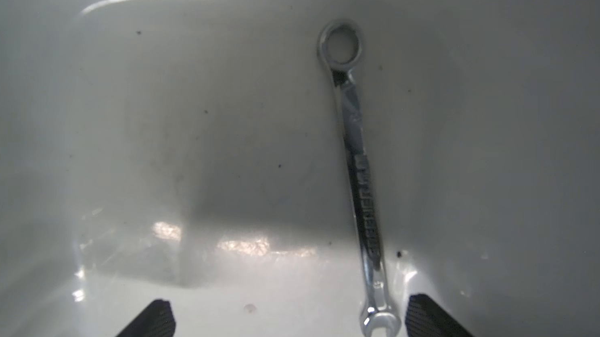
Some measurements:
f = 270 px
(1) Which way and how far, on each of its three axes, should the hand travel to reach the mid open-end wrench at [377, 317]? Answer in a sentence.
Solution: I can touch the mid open-end wrench at [377, 317] with my fingertips by moving 1.6 inches right, 1.1 inches down and 0.6 inches forward.
